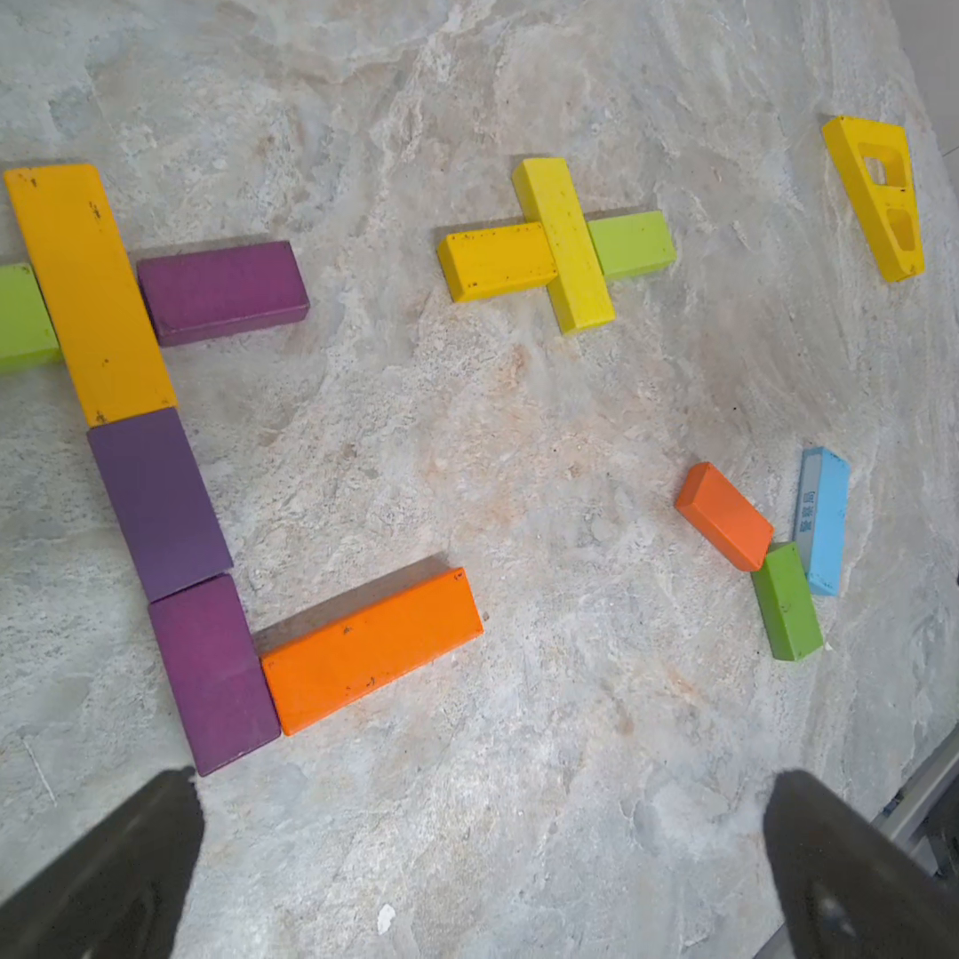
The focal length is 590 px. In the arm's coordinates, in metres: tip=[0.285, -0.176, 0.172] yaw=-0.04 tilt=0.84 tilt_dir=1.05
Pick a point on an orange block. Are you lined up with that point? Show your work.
Orange block: at (359, 653)
Spot straight below the gripper: (306, 693)
Error right in the picture ≈ 0.019 m
Error up in the picture ≈ 0.013 m
Picture right, in the arm's axes = (cos(yaw), sin(yaw)) = (cos(-0.04), sin(-0.04)) = (0.999, -0.040)
Picture up, in the arm's axes = (-sin(yaw), cos(yaw)) = (0.040, 0.999)
Move = error right × picture right + error up × picture up = 0.019 × (0.999, -0.040) + 0.013 × (0.040, 0.999) = (0.020, 0.012) m
Target = tip + move = (0.285, -0.176) + (0.020, 0.012) = (0.305, -0.164) m
Length of the move = √(0.020² + 0.012²) = 0.023 m
Lined up (within 0.02 m)? 0.023 ≥ 0.02, so no
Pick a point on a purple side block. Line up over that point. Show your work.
Purple side block: at (222, 290)
Spot straight below the gripper: (306, 693)
Error right in the picture ≈ -0.044 m
Error up in the picture ≈ 0.139 m
Picture right, in the arm's axes = (cos(yaw), sin(yaw)) = (cos(-0.04), sin(-0.04)) = (0.999, -0.040)
Picture up, in the arm's axes = (-sin(yaw), cos(yaw)) = (0.040, 0.999)
Move = error right × picture right + error up × picture up = -0.044 × (0.999, -0.040) + 0.139 × (0.040, 0.999) = (-0.038, 0.141) m
Target = tip + move = (0.285, -0.176) + (-0.038, 0.141) = (0.247, -0.035) m
Length of the move = √((-0.038)² + 0.141²) = 0.146 m
Lined up before the move (within 0.02 m)? 0.146 ≥ 0.02, so no
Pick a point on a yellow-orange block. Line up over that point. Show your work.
Yellow-orange block: at (75, 245)
Spot straight below the gripper: (306, 693)
Error right in the picture ≈ -0.092 m
Error up in the picture ≈ 0.144 m
Picture right, in the arm's axes = (cos(yaw), sin(yaw)) = (cos(-0.04), sin(-0.04)) = (0.999, -0.040)
Picture up, in the arm's axes = (-sin(yaw), cos(yaw)) = (0.040, 0.999)
Move = error right × picture right + error up × picture up = -0.092 × (0.999, -0.040) + 0.144 × (0.040, 0.999) = (-0.086, 0.148) m
Target = tip + move = (0.285, -0.176) + (-0.086, 0.148) = (0.199, -0.028) m
Length of the move = √((-0.086)² + 0.148²) = 0.171 m
Lined up before the move (within 0.02 m)? 0.171 ≥ 0.02, so no
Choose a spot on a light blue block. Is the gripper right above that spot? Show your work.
Light blue block: at (821, 508)
Spot straight below the gripper: (306, 693)
Error right in the picture ≈ 0.309 m
Error up in the picture ≈ 0.085 m
Picture right, in the arm's axes = (cos(yaw), sin(yaw)) = (cos(-0.04), sin(-0.04)) = (0.999, -0.040)
Picture up, in the arm's axes = (-sin(yaw), cos(yaw)) = (0.040, 0.999)
Move = error right × picture right + error up × picture up = 0.309 × (0.999, -0.040) + 0.085 × (0.040, 0.999) = (0.312, 0.073) m
Target = tip + move = (0.285, -0.176) + (0.312, 0.073) = (0.597, -0.103) m
Length of the move = √(0.312² + 0.073²) = 0.320 m
Lined up (within 0.02 m)? 0.320 ≥ 0.02, so no
